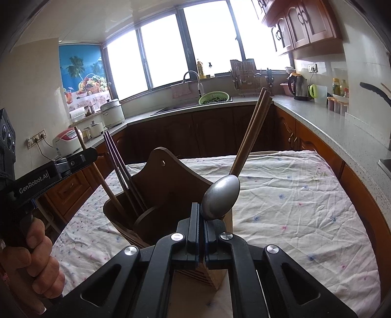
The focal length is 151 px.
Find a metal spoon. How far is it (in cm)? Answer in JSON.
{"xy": [221, 198], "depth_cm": 9.5}
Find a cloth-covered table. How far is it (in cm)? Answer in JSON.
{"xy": [293, 195], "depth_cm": 28.0}
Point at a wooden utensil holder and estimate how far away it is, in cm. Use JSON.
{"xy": [166, 186], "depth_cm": 16.7}
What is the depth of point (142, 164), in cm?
55.5
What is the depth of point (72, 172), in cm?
12.1
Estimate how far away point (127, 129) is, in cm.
142.3
